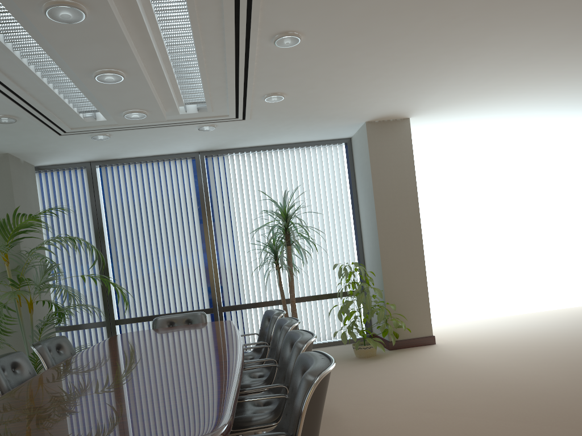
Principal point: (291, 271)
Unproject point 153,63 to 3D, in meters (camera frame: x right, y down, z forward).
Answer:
(-1.03, -1.56, 3.75)

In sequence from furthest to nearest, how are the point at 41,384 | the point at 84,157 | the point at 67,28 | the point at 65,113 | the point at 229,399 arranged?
the point at 84,157
the point at 65,113
the point at 41,384
the point at 67,28
the point at 229,399

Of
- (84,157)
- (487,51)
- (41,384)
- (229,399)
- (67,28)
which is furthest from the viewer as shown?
(84,157)

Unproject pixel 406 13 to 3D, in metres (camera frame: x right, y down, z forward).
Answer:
(0.83, -1.87, 3.64)

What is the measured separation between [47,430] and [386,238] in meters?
5.15

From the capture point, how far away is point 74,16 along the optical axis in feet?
8.97

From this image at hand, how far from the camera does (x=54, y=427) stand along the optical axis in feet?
7.26

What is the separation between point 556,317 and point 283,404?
6.22m

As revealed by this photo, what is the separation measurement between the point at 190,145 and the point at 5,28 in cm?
352

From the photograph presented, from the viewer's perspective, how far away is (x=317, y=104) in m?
5.57

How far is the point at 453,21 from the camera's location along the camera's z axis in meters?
3.85

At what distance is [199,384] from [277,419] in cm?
62

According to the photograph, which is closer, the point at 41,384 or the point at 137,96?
the point at 41,384

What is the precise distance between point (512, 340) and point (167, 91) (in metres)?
5.06

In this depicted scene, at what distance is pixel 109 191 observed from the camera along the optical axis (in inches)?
284

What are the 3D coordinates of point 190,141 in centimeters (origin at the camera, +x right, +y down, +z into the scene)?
(-132, -170, 657)

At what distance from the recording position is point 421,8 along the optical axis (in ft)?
11.7

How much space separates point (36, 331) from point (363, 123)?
4.81 metres

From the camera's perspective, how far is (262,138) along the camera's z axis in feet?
22.4

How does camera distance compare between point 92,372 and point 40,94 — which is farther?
point 40,94

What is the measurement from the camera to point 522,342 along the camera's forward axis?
626cm

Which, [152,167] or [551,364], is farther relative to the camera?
[152,167]

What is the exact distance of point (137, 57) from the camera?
3520mm
